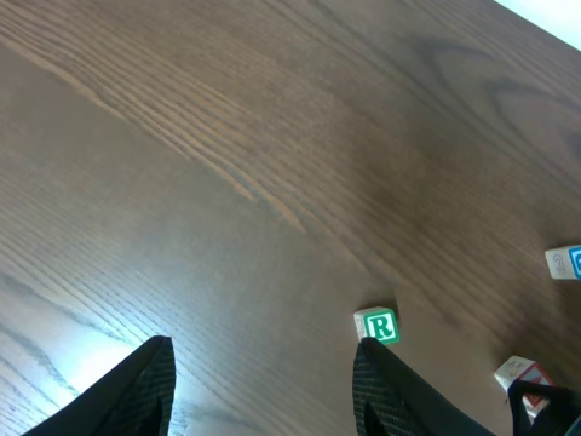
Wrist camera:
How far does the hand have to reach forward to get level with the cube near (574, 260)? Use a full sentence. The approach-axis offset between the TCP and the cube near (574, 260) is 9.9 inches.
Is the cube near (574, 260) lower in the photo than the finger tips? No.
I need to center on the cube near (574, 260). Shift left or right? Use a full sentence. To grasp the cube near (574, 260), the jaws have to slide right.
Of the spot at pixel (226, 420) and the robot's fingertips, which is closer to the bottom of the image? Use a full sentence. The spot at pixel (226, 420) is nearer the bottom of the image than the robot's fingertips.
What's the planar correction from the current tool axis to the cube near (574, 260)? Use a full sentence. In the gripper frame, pointing the fingers straight at the cube near (574, 260) calls for a shift of 12.0 inches to the right and 5.2 inches down.
